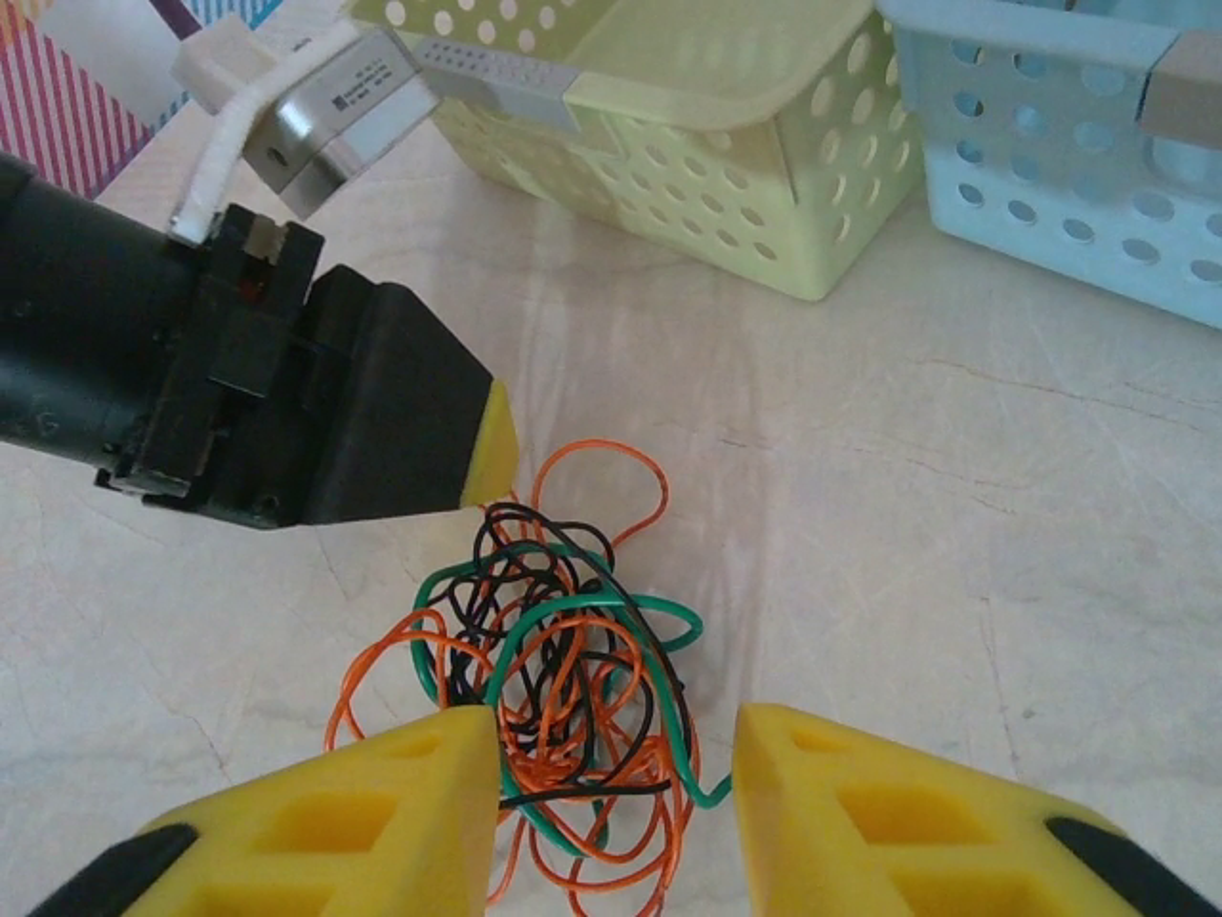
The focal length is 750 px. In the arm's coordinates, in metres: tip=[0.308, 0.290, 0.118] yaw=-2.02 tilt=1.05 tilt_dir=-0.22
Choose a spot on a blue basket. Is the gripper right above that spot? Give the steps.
Blue basket: pixel (1051, 163)
Spot straight below the gripper: (774, 823)
Gap right in the picture ~ 0.090 m
Gap up in the picture ~ 0.129 m
Picture right, in the arm's axes = (cos(yaw), sin(yaw)) = (cos(-2.02), sin(-2.02)) = (-0.434, -0.901)
Picture up, in the arm's axes = (-sin(yaw), cos(yaw)) = (0.901, -0.434)
Move = gap right * picture right + gap up * picture up = 0.090 * (-0.434, -0.901) + 0.129 * (0.901, -0.434) = (0.077, -0.137) m
Target = tip + move = (0.308, 0.290) + (0.077, -0.137) = (0.385, 0.153) m
Distance to move = sqrt(0.077**2 + (-0.137)**2) = 0.157 m
Lined up (within 0.02 m)? 0.157 >= 0.02, so no
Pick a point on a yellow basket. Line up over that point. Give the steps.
Yellow basket: pixel (739, 132)
Spot straight below the gripper: (774, 823)
Gap right in the picture ~ 0.024 m (measured in the arm's xy plane; from this camera angle, the point appears left of the landing spot)
Gap up in the picture ~ 0.141 m
Picture right, in the arm's axes = (cos(yaw), sin(yaw)) = (cos(-2.02), sin(-2.02)) = (-0.434, -0.901)
Picture up, in the arm's axes = (-sin(yaw), cos(yaw)) = (0.901, -0.434)
Move = gap right * picture right + gap up * picture up = 0.024 * (-0.434, -0.901) + 0.141 * (0.901, -0.434) = (0.117, -0.083) m
Target = tip + move = (0.308, 0.290) + (0.117, -0.083) = (0.425, 0.207) m
Distance to move = sqrt(0.117**2 + (-0.083)**2) = 0.143 m
Lined up before the move (within 0.02 m)? 0.143 >= 0.02, so no
